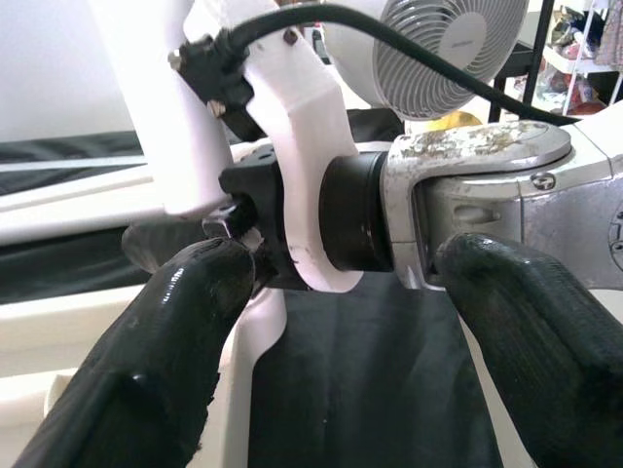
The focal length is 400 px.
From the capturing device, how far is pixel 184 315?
6.7 centimetres

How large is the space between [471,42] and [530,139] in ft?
1.324

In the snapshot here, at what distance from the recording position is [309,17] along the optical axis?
0.359ft

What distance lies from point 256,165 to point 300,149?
19 mm

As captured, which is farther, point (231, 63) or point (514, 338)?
point (231, 63)

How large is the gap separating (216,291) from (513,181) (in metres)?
0.085

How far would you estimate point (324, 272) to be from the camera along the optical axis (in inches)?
5.49

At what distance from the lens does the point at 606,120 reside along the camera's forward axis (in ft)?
0.400

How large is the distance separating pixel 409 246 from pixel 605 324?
0.071 metres

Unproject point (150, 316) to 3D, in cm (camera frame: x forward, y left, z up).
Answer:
(6.4, 2.7, -1.3)

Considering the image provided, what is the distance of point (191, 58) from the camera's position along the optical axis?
11.9cm

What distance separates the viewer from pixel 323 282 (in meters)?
0.141

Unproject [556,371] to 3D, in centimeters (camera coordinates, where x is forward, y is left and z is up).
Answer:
(6.1, -3.7, -2.1)

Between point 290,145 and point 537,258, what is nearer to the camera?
point 537,258

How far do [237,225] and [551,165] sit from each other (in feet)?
0.314

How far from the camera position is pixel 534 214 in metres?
0.111

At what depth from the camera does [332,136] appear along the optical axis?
0.137 metres

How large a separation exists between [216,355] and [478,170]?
88mm

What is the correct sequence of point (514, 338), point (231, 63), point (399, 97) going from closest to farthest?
1. point (514, 338)
2. point (231, 63)
3. point (399, 97)

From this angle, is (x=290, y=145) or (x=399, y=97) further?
(x=399, y=97)

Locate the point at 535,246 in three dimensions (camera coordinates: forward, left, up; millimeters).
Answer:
(115, -64, -4)

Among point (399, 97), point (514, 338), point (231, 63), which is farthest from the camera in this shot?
point (399, 97)

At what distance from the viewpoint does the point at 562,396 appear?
0.060 m
